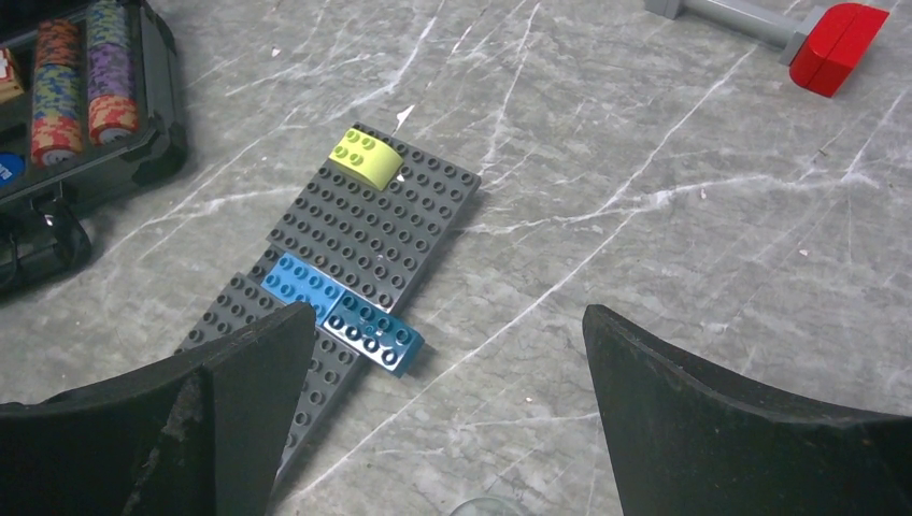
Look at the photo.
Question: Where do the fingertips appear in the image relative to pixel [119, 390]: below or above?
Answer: Above

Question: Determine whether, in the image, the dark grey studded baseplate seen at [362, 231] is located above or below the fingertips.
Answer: Above

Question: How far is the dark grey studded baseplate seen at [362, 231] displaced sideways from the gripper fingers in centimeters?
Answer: Left by 7.3 centimetres

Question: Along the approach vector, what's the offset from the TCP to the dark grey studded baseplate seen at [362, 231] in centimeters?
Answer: About 16.3 centimetres

